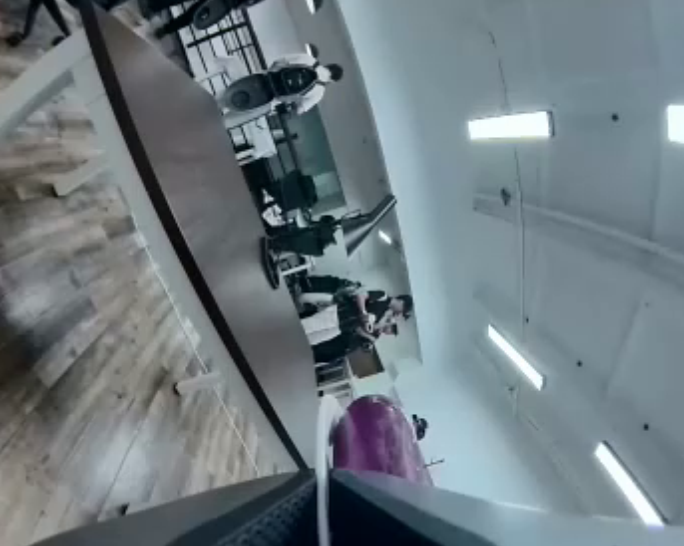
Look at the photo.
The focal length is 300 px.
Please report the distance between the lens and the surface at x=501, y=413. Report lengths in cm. 417.1 centimetres.
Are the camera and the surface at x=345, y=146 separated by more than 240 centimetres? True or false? True.
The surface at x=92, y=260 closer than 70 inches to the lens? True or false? True.
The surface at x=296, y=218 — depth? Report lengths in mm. 4076 millimetres.
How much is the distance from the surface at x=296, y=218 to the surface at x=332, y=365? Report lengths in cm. 260.3 centimetres.
